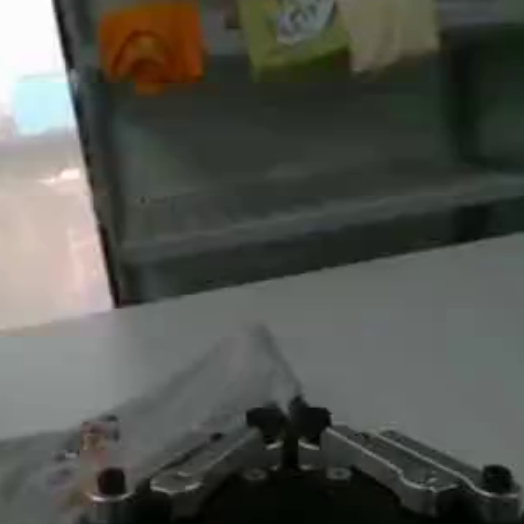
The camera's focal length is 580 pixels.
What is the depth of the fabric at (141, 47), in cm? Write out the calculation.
Actual span ≈ 17.8 cm
Opposite edges: (101, 52), (201, 41)
Span in the image = sqrt((201 - 101)^2 + (52 - 41)^2) = 101 px
Depth = focal length * actual span / span in the image = 580 * 17.8 / 101 = 102.2 cm
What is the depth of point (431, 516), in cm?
13.2
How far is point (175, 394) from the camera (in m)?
0.389
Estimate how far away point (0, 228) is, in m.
1.647
